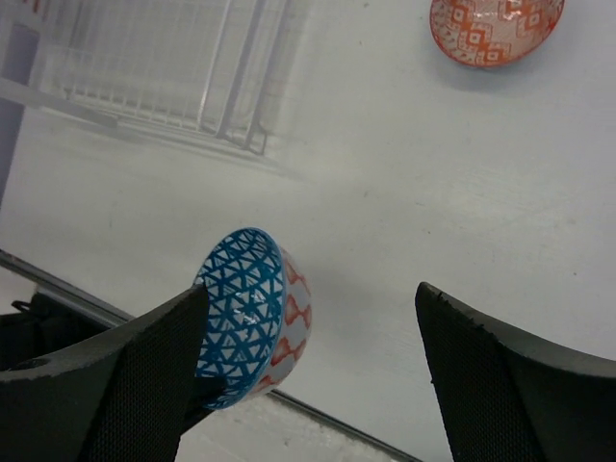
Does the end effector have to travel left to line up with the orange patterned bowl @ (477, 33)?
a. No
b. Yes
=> a
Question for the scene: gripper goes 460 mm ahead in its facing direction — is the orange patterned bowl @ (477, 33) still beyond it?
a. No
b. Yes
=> a
